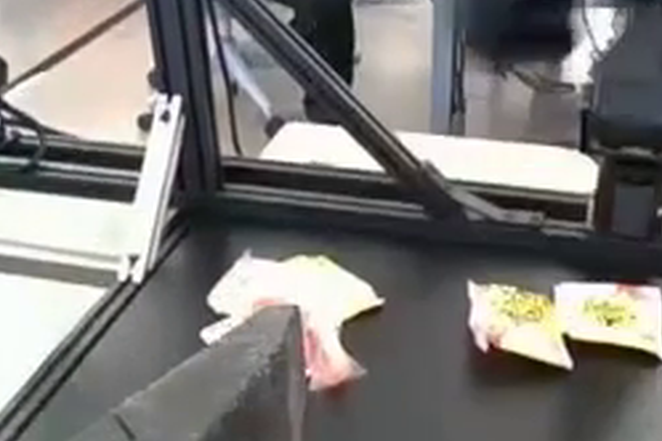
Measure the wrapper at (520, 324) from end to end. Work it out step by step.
Actual size ≈ 6.4 cm
Edges: (468, 313), (561, 333)
Size in the image = √((561 - 468)² + (333 - 313)²) = 95 px
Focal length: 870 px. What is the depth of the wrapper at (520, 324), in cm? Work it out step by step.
Depth = focal length × actual size / size in the image = 870 × 6.4 / 95 = 58.6 cm
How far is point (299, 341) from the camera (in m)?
0.101
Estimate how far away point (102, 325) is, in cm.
60.1
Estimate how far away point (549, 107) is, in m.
2.604
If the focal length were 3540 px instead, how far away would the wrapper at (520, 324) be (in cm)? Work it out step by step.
Depth = focal length × actual size / size in the image = 3540 × 6.4 / 95 = 238.5 cm
